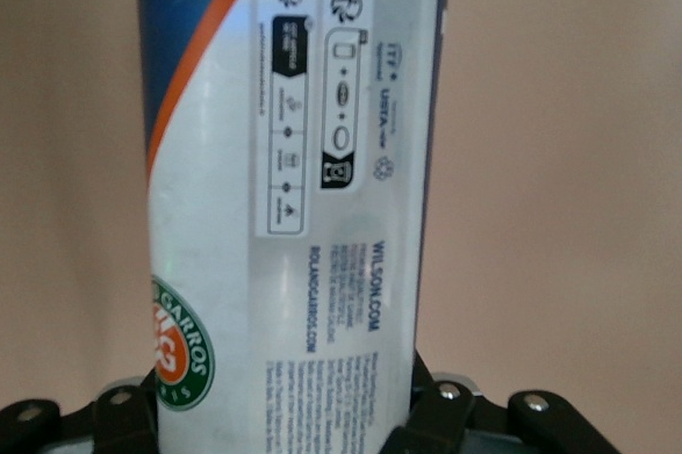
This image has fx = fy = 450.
Vertically, in the gripper's view, how far is the can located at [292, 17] from the jaws' center line? Use a full sentence.
In the eye-in-hand camera, the up/down gap between the gripper's aim and the can is 9.9 cm up.
